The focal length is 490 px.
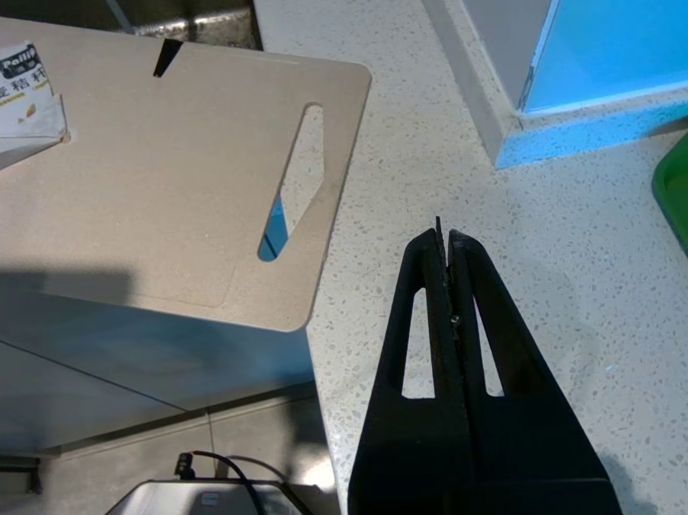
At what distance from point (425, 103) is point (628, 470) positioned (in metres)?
0.31

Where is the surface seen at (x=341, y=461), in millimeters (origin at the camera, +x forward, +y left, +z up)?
(306, 1, -126)

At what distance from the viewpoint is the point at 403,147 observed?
39.9 cm

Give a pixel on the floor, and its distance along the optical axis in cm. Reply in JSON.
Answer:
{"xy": [138, 459], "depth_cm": 117.1}

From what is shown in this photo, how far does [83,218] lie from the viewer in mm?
392

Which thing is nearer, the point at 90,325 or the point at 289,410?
the point at 90,325

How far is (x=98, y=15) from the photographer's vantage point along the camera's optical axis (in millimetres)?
763

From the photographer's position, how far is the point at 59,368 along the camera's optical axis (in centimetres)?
69.6

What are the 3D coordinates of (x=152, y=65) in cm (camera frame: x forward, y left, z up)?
(45.4, 16.6, 16.9)

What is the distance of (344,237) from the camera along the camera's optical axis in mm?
371

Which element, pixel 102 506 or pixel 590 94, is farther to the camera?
pixel 102 506

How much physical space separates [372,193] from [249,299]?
0.400 ft

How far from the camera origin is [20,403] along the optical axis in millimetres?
798

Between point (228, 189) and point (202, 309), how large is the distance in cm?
9.8

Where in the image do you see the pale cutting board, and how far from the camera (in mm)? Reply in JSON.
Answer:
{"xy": [137, 193], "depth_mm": 398}

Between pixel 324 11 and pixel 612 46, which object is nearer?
pixel 612 46

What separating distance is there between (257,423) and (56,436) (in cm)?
39.4

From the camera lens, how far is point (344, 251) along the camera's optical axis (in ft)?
1.20

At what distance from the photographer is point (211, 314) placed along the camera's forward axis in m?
0.35
